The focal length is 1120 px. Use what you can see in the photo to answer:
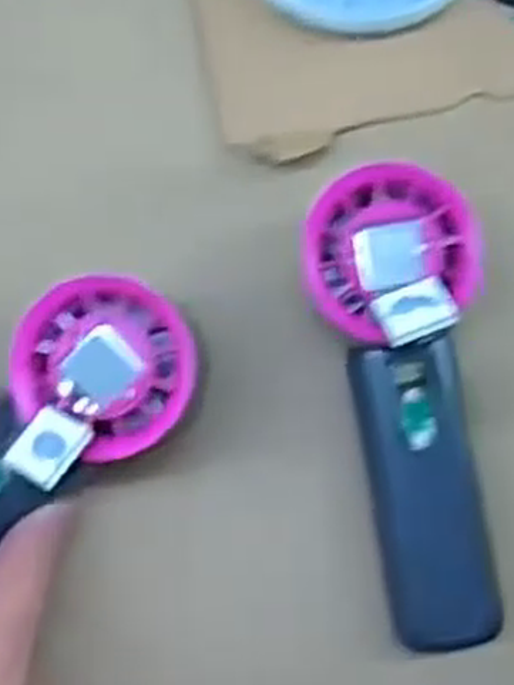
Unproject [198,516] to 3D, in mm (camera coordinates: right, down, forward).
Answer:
(-20, 60, 385)

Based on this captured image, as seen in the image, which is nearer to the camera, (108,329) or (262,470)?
(108,329)

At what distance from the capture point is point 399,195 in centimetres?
36.1

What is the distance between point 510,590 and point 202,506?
0.356ft

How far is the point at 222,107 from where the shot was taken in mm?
409

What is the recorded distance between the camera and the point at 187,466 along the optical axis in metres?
0.387

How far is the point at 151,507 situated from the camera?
0.381 meters

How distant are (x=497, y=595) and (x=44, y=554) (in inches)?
5.80

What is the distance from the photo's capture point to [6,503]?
0.361 m

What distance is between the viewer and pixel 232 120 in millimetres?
407

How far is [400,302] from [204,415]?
0.284 feet

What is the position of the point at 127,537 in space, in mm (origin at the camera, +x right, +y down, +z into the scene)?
(-44, 66, 377)

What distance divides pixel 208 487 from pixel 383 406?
69 millimetres

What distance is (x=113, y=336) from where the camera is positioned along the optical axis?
347mm

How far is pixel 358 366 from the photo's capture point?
14.55 inches

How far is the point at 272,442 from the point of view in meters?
0.393

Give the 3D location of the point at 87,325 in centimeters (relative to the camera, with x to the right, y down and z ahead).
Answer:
(-5.3, -0.5, 35.0)

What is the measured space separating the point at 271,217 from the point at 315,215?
0.149ft

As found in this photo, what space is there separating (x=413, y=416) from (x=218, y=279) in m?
0.087
